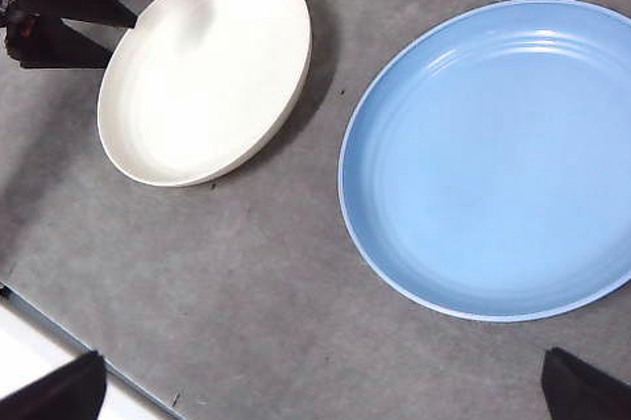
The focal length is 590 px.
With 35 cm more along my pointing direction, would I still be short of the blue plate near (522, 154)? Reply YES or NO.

NO.

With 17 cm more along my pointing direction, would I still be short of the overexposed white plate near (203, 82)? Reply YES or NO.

YES.

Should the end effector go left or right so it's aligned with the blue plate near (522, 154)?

Right.

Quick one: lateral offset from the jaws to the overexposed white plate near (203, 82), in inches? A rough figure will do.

Left: 4 in.

